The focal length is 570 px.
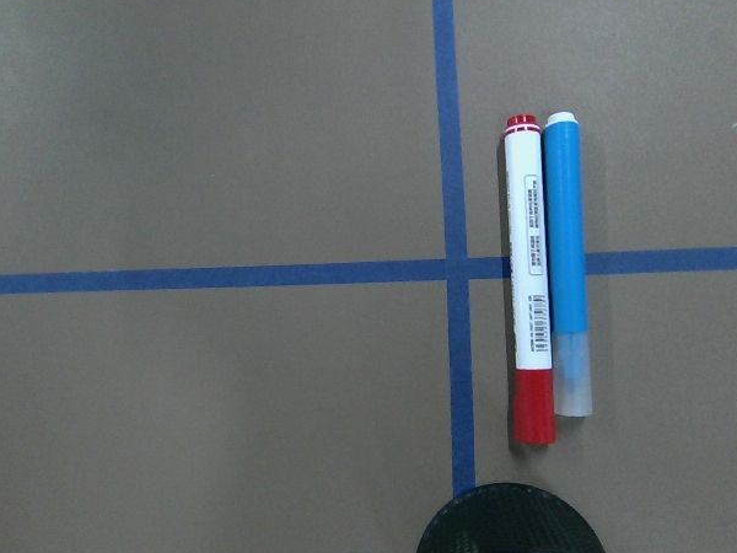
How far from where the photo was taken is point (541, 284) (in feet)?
0.801

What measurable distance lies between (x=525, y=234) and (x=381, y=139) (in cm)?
8.4

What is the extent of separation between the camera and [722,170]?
251mm

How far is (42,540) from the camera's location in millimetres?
276

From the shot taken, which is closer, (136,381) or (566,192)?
(566,192)

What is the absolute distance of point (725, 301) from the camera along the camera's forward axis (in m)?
0.245

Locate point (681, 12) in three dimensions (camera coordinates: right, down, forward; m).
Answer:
(0.145, -0.123, 0.262)

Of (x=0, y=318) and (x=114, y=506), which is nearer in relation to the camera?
(x=114, y=506)

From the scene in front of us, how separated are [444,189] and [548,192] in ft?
0.155

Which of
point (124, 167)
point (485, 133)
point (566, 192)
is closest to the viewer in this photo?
point (566, 192)

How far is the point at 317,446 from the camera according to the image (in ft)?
0.861

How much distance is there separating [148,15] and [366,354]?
0.214 metres

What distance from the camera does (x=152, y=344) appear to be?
0.280 meters

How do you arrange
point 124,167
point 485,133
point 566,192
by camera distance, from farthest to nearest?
point 124,167, point 485,133, point 566,192

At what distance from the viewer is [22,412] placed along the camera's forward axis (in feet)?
0.938

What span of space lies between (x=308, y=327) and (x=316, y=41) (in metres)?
0.144

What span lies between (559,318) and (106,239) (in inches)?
8.82

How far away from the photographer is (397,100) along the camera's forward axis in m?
0.277

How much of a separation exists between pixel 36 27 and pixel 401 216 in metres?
0.229

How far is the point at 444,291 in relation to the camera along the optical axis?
0.863ft

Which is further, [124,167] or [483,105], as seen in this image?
[124,167]

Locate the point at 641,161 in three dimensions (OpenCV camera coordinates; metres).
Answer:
(0.124, -0.052, 0.257)

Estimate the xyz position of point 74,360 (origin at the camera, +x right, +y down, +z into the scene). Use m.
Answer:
(-0.148, 0.042, 0.285)
